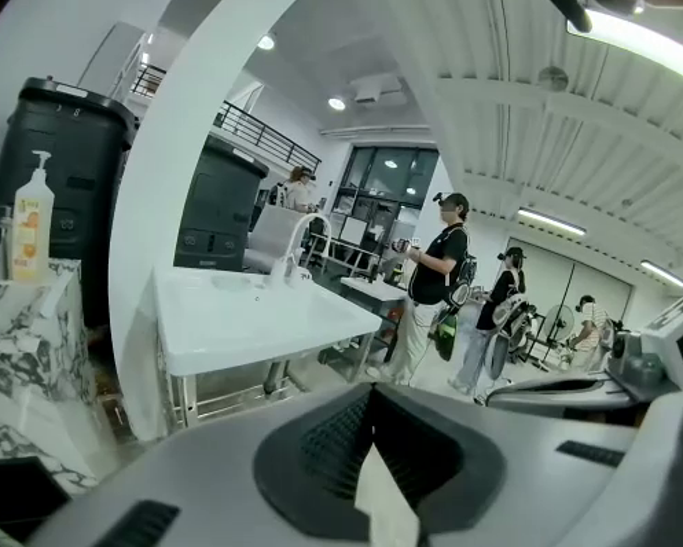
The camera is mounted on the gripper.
- Along the viewing direction, how far away is the spot at pixel column 363, row 98? Roughly is fine.
- 4.4m
- depth of the spot at pixel column 285, row 323
Roughly is fine.
- 0.6m
- Compare the spot at pixel column 245, row 227 with the spot at pixel column 289, row 263: which one is closer to the camera?
- the spot at pixel column 289, row 263
- Which is at less depth: the spot at pixel column 355, row 155 or the spot at pixel column 488, row 230?
- the spot at pixel column 488, row 230
- Estimate the camera's range to the spot at pixel column 403, row 205. Roughly is fine.
- 5.7m
- Kindly provide the distance between the spot at pixel column 285, row 323 and the spot at pixel column 355, row 155. Roughly is fine.
- 7.5m
- So how far is the spot at pixel column 403, row 205 from the spot at pixel column 488, row 230? Roughly is fine.
- 2.4m
